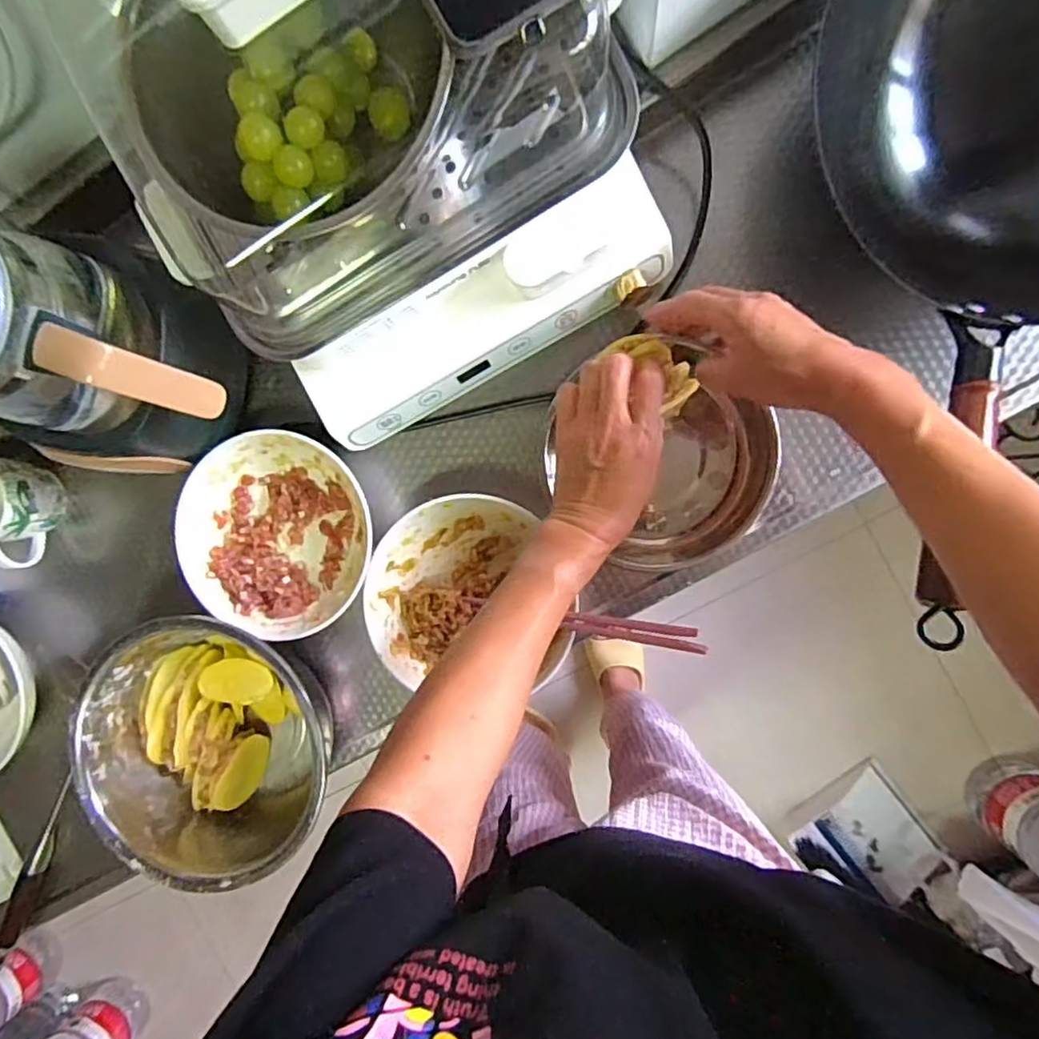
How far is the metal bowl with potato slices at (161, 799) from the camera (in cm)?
58.4
